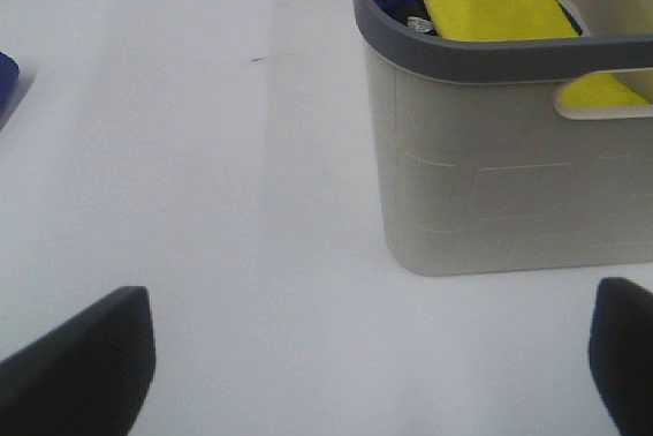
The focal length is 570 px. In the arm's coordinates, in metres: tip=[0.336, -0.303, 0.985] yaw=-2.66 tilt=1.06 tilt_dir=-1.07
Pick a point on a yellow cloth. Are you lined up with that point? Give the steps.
Yellow cloth: pixel (508, 6)
Spot straight below the gripper: below the picture
Offset right in the picture ≈ 0.119 m
Offset up in the picture ≈ 0.360 m
Picture right, in the arm's axes = (cos(yaw), sin(yaw)) = (cos(-2.66), sin(-2.66)) = (-0.886, -0.463)
Picture up, in the arm's axes = (-sin(yaw), cos(yaw)) = (0.463, -0.886)
Move = offset right × picture right + offset up × picture up = 0.119 × (-0.886, -0.463) + 0.360 × (0.463, -0.886) = (0.061, -0.374) m
New position = tip + move = (0.336, -0.303) + (0.061, -0.374) = (0.397, -0.677) m
Distance to move = √(0.061² + (-0.374)²) = 0.379 m
Lined up (within 0.02 m)? 0.379 ≥ 0.02, so no
